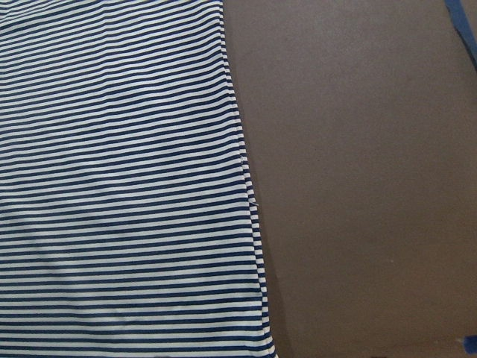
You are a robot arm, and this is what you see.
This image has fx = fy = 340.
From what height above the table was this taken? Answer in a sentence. The camera is 24.9 cm above the table.
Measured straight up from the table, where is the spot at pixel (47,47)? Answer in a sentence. The spot at pixel (47,47) is 0.0 cm above the table.
